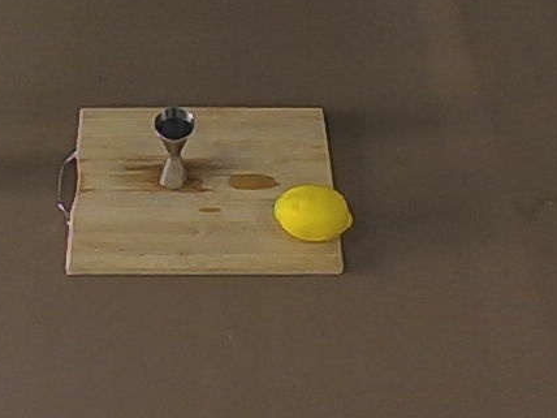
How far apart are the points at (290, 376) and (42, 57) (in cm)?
56.6
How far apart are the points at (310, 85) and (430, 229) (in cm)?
26.6
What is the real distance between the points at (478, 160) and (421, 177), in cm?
8.4
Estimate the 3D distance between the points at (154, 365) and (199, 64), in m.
0.444
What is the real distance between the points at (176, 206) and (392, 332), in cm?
29.4
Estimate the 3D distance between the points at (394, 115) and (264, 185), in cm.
22.8
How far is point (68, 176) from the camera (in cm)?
103.0
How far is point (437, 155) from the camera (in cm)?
106.4
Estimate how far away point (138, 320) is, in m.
0.920
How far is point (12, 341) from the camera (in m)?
0.904
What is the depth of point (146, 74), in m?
1.139
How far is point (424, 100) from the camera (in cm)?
111.7
